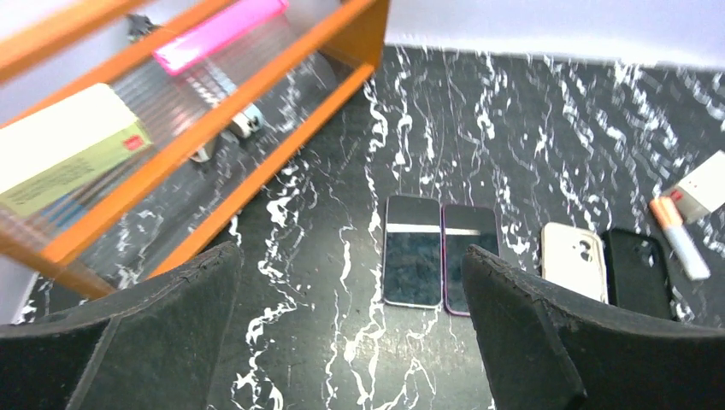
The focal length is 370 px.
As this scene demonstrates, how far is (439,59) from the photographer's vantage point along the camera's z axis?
2.115ft

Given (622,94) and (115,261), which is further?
(622,94)

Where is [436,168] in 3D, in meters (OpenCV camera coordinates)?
(0.115, -0.057, 0.527)

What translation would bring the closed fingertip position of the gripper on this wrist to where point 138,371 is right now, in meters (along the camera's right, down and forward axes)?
(-0.046, 0.019, -0.068)

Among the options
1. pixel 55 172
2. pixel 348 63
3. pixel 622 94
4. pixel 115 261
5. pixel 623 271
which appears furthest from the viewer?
pixel 622 94

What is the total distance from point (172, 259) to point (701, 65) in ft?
3.193

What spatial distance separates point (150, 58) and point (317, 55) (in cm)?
29.9

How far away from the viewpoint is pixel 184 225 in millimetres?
443

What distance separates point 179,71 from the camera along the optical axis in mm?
361

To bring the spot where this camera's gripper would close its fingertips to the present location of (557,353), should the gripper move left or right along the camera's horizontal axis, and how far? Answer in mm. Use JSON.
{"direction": "right", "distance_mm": 47}

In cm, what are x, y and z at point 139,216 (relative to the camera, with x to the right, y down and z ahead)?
(-26.0, 1.0, 44.2)

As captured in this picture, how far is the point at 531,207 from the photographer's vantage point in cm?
50.9

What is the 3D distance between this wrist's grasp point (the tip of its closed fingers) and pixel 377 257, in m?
0.309

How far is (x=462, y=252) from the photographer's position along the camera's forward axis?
0.461 m

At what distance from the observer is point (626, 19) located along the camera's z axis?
25.12 inches

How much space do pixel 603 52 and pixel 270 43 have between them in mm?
634

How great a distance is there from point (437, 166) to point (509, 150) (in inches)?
4.74

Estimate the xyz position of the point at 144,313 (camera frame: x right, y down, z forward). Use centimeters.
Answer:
(-4.8, 2.4, 8.3)

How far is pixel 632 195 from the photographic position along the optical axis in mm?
535

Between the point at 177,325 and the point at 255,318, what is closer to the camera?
the point at 177,325

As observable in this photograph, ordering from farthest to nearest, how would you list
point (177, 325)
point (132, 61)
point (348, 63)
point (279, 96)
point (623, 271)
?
point (348, 63) → point (279, 96) → point (623, 271) → point (132, 61) → point (177, 325)

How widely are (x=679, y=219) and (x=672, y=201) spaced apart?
0.037 meters

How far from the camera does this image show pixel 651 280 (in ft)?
1.531

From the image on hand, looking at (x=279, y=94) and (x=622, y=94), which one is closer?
(x=279, y=94)

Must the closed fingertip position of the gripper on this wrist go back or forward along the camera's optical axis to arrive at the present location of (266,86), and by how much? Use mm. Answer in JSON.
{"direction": "forward", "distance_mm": 215}

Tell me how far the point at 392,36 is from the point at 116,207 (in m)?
0.543

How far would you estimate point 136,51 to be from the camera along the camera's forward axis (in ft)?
1.190
